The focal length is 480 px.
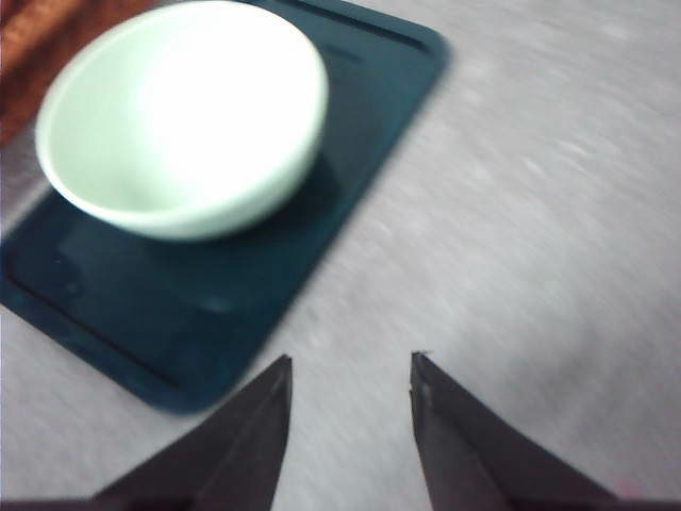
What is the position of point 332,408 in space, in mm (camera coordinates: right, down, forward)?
(-8, 70, 219)

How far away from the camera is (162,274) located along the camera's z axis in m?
0.252

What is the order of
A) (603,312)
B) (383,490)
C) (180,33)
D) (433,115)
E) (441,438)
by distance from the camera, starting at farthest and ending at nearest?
(433,115) → (180,33) → (603,312) → (383,490) → (441,438)

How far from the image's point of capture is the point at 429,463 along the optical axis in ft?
0.339

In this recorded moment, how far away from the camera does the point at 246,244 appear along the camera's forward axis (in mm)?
255

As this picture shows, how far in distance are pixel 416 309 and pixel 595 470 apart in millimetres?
99

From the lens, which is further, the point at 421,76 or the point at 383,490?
the point at 421,76

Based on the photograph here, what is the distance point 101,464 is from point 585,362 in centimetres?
22.3

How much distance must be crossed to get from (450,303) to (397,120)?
0.110 metres

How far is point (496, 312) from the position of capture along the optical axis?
0.758ft

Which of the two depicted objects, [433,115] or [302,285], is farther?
[433,115]

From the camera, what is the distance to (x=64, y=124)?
0.748 feet

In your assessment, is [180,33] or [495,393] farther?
[180,33]

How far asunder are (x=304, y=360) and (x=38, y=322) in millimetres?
135

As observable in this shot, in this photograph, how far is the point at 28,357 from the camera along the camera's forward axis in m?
0.242

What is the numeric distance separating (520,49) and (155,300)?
0.259 meters

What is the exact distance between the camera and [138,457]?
21.7 centimetres

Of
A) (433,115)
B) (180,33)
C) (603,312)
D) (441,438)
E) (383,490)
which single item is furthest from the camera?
(433,115)

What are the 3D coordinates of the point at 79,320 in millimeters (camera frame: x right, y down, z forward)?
(-136, 34, 244)

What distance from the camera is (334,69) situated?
0.988 feet

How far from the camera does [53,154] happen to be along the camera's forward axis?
0.217 m

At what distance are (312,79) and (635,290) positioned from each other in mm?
182

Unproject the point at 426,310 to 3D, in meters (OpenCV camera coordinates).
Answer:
(0.037, 0.027, 0.235)
